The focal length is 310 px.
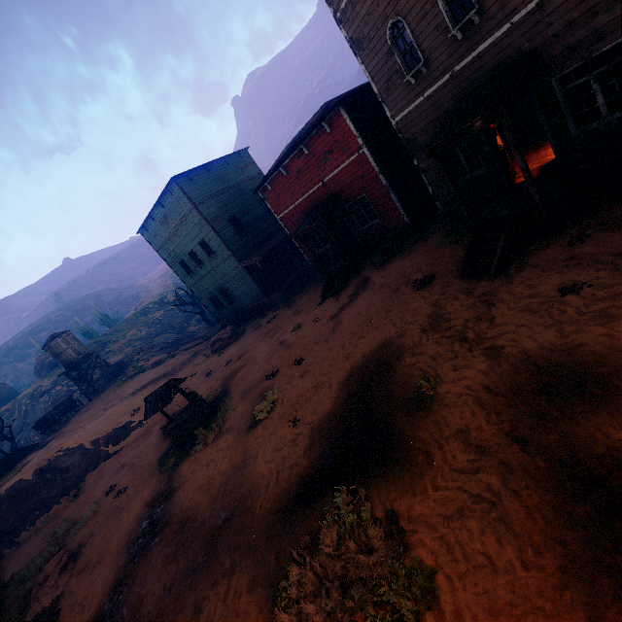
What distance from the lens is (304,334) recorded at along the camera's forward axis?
560 inches

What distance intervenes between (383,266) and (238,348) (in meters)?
11.2

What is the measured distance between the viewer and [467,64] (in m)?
8.97

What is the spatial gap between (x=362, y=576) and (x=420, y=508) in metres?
1.26

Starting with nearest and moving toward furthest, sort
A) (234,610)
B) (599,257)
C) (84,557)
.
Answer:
(234,610) → (599,257) → (84,557)

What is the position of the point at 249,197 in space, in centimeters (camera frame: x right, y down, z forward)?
(-492, -903, 2481)

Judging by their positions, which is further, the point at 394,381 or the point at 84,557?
the point at 84,557

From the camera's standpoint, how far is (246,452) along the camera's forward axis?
9.13 meters

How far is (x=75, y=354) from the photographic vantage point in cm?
2842

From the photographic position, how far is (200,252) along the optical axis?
2397 centimetres

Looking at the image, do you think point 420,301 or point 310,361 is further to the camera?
point 310,361

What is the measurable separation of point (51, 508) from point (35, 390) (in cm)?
3316

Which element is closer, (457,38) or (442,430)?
(442,430)

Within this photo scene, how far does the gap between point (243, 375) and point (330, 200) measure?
9.94 metres

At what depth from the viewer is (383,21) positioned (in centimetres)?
998

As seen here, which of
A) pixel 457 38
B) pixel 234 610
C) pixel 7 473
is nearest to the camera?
pixel 234 610

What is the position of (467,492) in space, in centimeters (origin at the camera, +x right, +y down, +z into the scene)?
(229, 264, 454)

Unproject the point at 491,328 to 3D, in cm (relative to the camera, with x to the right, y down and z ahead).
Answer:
(407, 38, 702)

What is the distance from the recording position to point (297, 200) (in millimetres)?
18250

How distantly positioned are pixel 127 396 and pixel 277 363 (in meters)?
17.0

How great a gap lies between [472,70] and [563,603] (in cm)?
1168

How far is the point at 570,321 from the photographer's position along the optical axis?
5.82 metres

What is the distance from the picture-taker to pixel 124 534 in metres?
9.81
